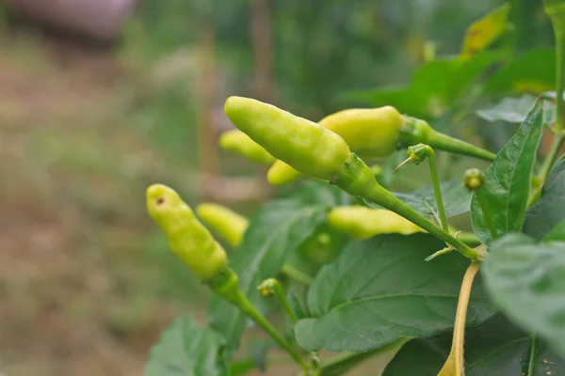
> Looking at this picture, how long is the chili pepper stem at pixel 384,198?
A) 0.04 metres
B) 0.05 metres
A
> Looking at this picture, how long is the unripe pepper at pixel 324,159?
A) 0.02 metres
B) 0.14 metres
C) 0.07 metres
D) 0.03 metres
C
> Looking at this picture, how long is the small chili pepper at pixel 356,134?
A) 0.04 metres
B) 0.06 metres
A
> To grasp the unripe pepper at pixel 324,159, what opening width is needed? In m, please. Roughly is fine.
0.01 metres
